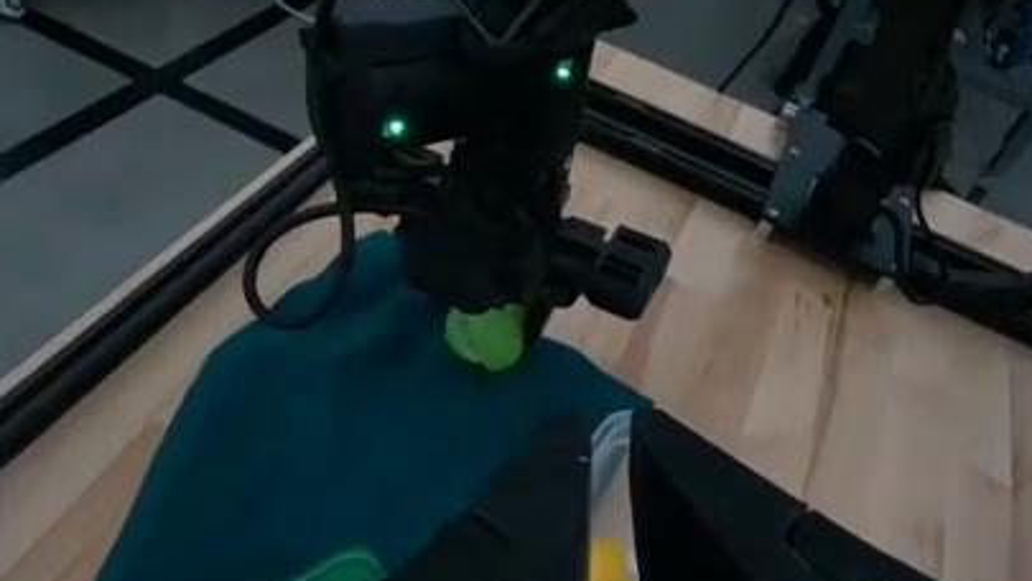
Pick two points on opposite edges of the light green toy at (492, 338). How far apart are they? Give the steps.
Real size ≈ 4.7 cm
Endpoints: (447, 338), (523, 338)
Size in pixels = 523 − 447 = 76 px
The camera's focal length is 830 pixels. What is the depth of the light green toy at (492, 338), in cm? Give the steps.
Depth = focal length × real size ÷ size in pixels = 830 × 4.7 ÷ 76 = 51.3 cm
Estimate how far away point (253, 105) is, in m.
2.046
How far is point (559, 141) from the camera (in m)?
0.403
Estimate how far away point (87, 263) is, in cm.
158.4
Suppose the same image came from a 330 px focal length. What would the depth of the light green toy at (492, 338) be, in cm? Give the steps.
Depth = focal length × real size ÷ size in pixels = 330 × 4.7 ÷ 76 = 20.4 cm
